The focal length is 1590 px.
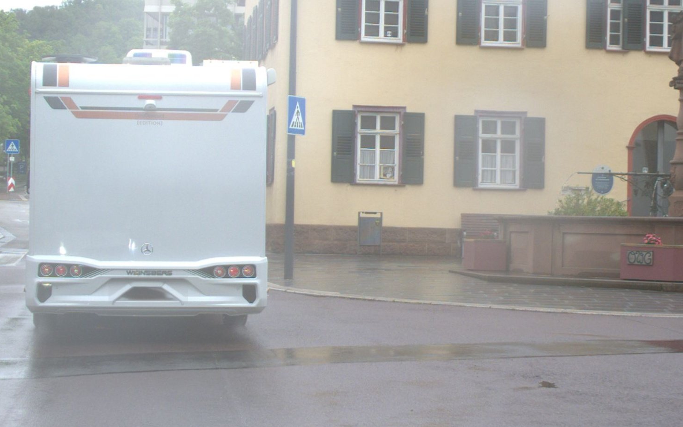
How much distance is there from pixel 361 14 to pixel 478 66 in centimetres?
277

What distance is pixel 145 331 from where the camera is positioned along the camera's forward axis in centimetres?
1435

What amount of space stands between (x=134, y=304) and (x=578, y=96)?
21.8 metres

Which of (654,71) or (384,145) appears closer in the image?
(654,71)

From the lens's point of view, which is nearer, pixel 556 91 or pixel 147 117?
pixel 147 117

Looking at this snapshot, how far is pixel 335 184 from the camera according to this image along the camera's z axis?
3413cm

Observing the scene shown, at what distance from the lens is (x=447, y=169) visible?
34423mm

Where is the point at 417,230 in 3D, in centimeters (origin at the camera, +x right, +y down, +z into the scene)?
(162, 37, 3422)

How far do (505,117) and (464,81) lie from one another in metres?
1.19

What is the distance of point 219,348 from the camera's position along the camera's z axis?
1446 cm

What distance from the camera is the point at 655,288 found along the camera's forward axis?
74.7ft

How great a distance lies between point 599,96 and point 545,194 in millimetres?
2445

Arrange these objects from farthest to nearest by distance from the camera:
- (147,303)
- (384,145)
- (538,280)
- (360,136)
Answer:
(384,145), (360,136), (538,280), (147,303)

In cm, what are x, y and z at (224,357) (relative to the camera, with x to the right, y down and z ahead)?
(-107, 130, 1447)

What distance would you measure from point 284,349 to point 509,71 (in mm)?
20965

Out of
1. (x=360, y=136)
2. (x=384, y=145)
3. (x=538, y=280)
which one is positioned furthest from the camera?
(x=384, y=145)

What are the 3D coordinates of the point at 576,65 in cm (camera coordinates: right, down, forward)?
(513, -320, 3486)

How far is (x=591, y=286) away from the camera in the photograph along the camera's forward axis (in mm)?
23409

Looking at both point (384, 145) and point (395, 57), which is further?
point (384, 145)

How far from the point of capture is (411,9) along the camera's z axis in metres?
34.5

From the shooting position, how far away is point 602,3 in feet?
114

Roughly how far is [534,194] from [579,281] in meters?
11.1

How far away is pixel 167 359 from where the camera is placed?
1446 cm
